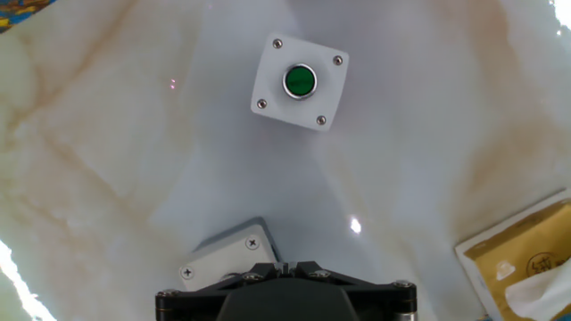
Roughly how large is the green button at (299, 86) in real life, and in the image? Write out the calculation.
Actual span ≈ 2.7 cm
Endpoints: (299, 65), (299, 98)
Span in pixels = 98 − 65 = 33 px
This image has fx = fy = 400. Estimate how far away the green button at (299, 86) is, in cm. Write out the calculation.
Depth = focal length × actual span ÷ span in pixels = 400 × 2.7 ÷ 33 = 32.7 cm
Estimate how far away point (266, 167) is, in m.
0.42
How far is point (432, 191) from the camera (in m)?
0.42
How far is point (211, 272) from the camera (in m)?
0.34
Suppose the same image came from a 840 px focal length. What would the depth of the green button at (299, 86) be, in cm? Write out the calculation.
Depth = focal length × actual span ÷ span in pixels = 840 × 2.7 ÷ 33 = 68.7 cm
